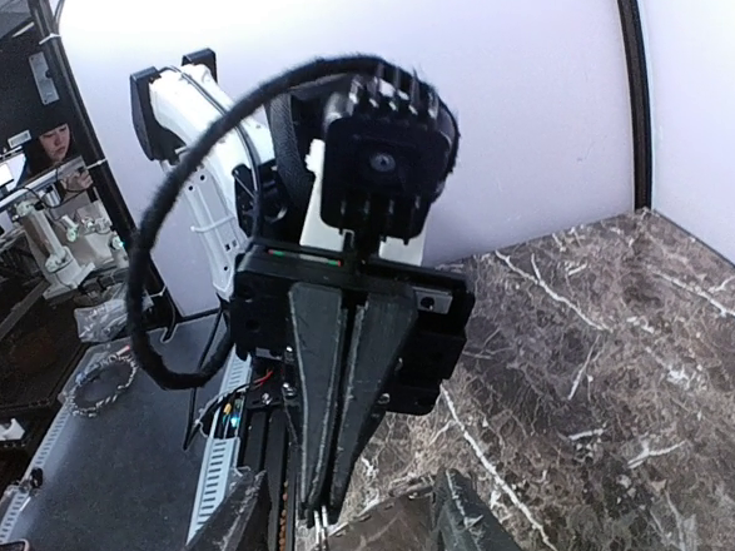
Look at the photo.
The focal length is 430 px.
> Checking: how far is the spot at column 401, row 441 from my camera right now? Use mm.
455 millimetres
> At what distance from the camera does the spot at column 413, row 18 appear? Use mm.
609 millimetres
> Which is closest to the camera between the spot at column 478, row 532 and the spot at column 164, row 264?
The spot at column 478, row 532
